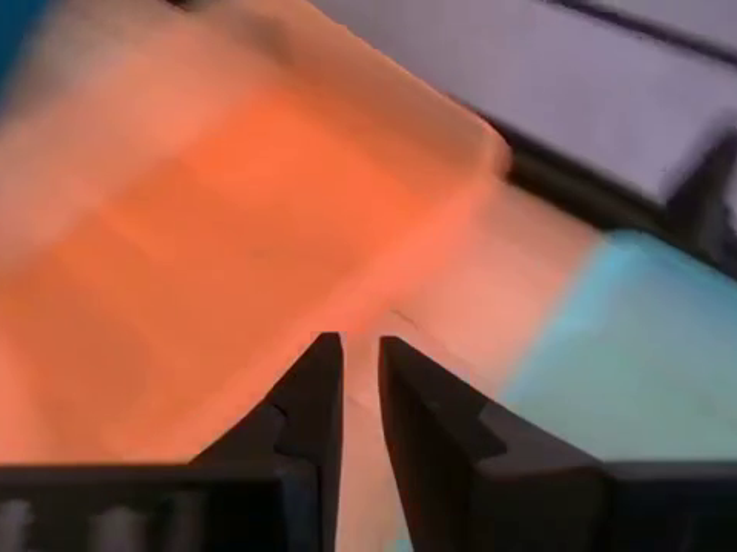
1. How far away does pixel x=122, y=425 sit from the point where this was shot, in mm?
230 mm
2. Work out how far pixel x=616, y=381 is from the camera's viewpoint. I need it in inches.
9.0 in
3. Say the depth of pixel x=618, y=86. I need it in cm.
30.2 cm
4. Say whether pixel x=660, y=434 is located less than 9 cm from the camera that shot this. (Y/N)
N
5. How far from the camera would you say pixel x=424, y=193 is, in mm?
277 mm
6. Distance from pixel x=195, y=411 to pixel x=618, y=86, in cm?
29.5 cm
